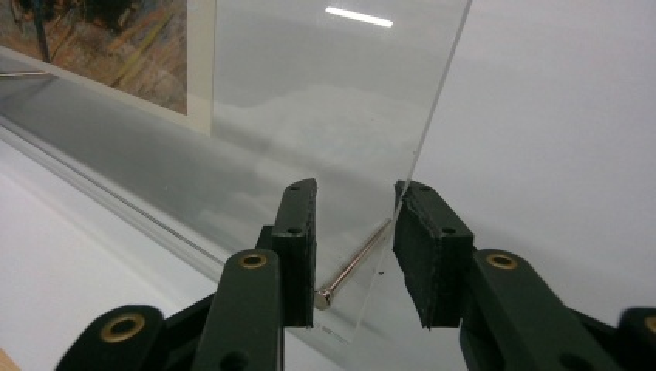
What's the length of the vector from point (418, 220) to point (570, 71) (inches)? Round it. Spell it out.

Nine inches.

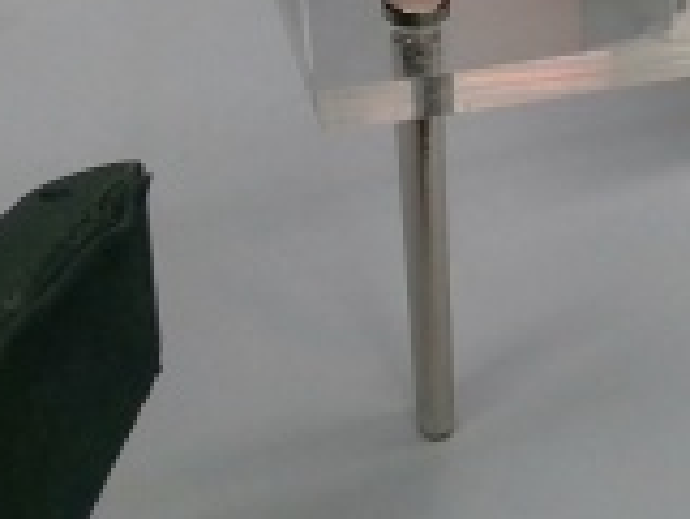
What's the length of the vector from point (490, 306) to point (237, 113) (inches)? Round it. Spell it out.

Three inches.

